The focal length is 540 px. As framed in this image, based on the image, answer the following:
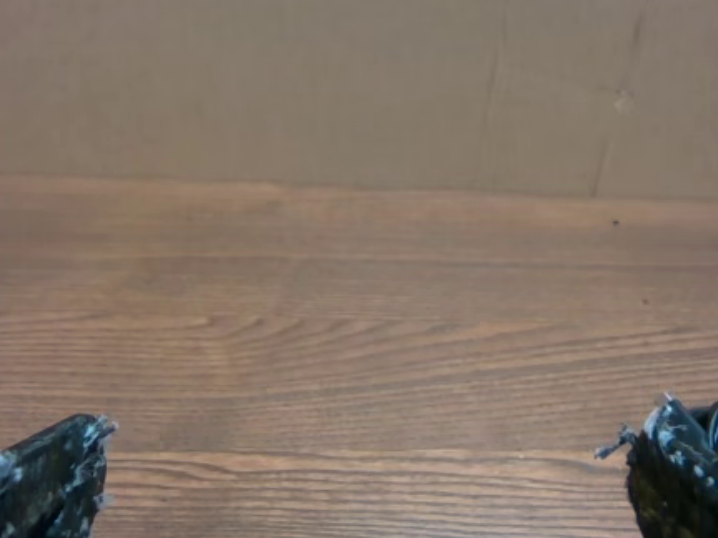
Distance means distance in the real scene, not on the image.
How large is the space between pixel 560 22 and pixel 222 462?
0.517 m

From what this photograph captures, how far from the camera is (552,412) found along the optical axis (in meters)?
0.335

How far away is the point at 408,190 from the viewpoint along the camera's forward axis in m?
0.618

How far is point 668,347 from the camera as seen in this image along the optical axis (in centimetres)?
39.6

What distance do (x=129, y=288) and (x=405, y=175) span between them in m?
0.324

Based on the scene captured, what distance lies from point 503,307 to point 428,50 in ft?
0.940

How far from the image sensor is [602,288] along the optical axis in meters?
0.459

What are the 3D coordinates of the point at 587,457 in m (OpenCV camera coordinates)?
(0.130, 0.107, 0.306)

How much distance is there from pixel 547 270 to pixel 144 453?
0.353 m

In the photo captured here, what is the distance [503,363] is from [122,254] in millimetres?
328

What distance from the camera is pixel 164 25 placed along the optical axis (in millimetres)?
532

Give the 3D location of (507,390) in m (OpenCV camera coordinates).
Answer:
(0.096, 0.079, 0.349)

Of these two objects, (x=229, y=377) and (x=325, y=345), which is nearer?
(x=229, y=377)

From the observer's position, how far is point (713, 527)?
0.073 metres

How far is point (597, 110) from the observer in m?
0.586

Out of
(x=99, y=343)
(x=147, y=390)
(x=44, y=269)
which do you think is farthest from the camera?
(x=44, y=269)

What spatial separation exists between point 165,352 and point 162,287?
8.1 cm

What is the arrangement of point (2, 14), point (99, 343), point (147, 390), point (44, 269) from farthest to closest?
point (2, 14) > point (44, 269) > point (99, 343) > point (147, 390)

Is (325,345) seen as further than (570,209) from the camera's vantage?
No

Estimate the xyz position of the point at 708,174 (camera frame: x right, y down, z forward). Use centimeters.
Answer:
(41.8, -11.3, 62.7)

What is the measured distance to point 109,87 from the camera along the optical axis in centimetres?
55.9

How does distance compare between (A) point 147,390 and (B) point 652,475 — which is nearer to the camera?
(B) point 652,475

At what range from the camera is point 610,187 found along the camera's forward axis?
631 mm
